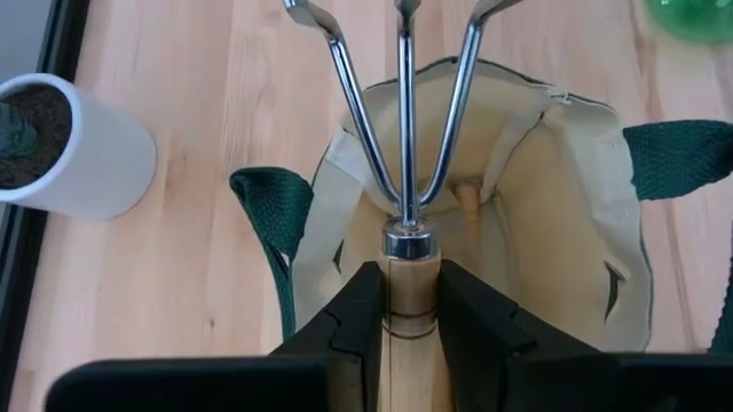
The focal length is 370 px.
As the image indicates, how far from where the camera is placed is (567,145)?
0.450 ft

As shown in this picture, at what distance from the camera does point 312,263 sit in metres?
0.136

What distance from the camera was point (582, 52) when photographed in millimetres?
275

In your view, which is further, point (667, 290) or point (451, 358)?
point (667, 290)

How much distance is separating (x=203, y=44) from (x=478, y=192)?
27.6cm

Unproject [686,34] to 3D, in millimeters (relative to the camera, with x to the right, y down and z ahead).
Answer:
(226, -125, 262)

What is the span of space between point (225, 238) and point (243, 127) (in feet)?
0.305

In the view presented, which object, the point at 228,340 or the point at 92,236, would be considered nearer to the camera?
the point at 228,340

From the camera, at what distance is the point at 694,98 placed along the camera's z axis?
0.836 feet

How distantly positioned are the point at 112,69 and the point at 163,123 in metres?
0.085

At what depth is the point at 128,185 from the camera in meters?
0.291

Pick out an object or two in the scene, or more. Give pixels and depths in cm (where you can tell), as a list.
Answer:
- green loop handles [272, 206]: 12.9 cm
- wooden-handled mini rake [403, 150]

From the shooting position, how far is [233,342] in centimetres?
26.8

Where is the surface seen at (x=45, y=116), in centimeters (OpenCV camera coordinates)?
(-22.5, -6.5, 25.5)

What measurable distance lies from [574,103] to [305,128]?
0.694 ft

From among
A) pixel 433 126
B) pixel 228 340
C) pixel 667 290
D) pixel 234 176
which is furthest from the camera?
pixel 228 340

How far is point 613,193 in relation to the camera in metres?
0.121

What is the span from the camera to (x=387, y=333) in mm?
97
